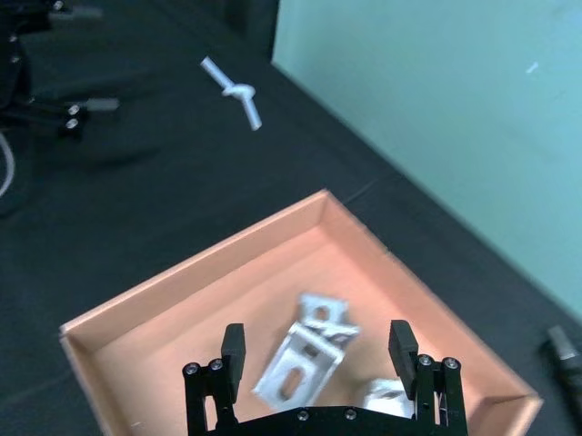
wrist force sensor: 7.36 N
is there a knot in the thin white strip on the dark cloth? yes, near its middle
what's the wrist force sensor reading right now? the wrist force sensor reads 7.36 N.
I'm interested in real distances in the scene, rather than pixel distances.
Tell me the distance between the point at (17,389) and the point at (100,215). 130 millimeters
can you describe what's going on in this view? a black gripper is over an open, peach-coloured box with some shiny metal pieces in it. the box sits on a dark cloth next to a pale blue-green surface, and a white strip tied in a knot lies further back. part of another black device shows at the top left.
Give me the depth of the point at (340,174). 365 millimeters
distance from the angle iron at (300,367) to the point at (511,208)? 552 millimeters
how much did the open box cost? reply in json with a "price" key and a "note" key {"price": null, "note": "can't tell the price from a photo"}
